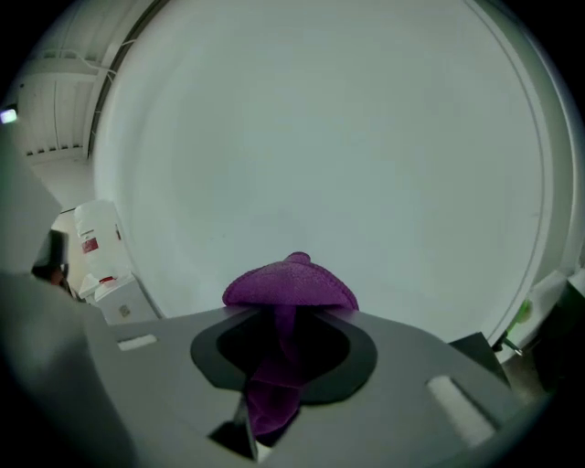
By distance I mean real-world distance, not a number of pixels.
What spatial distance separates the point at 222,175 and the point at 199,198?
0.223 feet

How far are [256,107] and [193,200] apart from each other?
191mm

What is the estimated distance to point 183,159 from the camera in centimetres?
20.4

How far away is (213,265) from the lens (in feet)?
0.763

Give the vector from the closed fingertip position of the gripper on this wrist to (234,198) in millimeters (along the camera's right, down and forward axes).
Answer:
(-82, -104, 91)

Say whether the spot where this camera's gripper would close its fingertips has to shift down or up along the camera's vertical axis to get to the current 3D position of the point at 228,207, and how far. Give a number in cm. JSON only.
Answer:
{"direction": "up", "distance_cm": 9.3}

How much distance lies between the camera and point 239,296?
9.1 centimetres

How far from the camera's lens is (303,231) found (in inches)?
7.47

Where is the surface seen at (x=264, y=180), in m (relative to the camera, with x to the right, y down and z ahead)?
(-0.040, -0.072, 0.184)

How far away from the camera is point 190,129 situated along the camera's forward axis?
0.184m

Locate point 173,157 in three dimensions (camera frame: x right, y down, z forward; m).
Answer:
(-0.244, -0.152, 0.208)

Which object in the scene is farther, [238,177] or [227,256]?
[227,256]

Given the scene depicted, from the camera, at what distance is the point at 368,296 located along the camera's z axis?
7.44 inches

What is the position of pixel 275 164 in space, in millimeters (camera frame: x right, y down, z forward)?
(-24, -94, 178)

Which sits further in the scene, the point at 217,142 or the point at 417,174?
the point at 217,142

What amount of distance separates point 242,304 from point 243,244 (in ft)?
0.443

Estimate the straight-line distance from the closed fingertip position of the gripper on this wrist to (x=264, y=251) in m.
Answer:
0.110

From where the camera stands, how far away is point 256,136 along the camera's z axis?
6.81 inches

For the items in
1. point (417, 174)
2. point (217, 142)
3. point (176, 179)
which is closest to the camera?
point (417, 174)

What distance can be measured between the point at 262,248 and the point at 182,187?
0.654 ft

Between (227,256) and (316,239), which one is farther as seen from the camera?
(227,256)

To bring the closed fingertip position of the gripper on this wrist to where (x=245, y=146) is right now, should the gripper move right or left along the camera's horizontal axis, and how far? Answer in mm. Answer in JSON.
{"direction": "left", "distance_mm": 63}

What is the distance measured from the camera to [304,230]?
189 mm

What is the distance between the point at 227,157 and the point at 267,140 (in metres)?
0.067

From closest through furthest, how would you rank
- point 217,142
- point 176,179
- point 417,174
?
point 417,174 → point 217,142 → point 176,179

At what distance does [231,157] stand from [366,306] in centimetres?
31.3

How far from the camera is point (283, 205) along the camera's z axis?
0.187 meters
